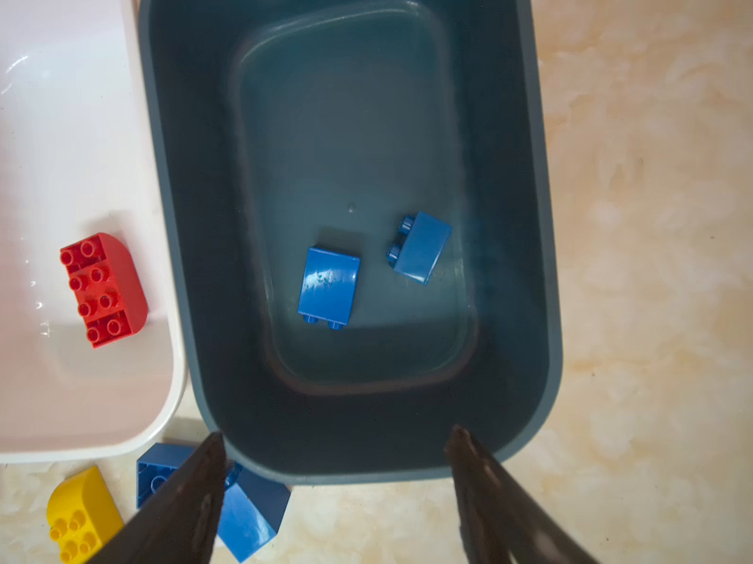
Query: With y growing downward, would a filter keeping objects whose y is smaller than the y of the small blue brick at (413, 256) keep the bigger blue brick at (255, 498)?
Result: No
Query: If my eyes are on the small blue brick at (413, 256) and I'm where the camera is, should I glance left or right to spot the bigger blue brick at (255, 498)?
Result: Left
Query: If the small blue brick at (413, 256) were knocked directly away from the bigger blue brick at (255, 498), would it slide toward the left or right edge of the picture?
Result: Right
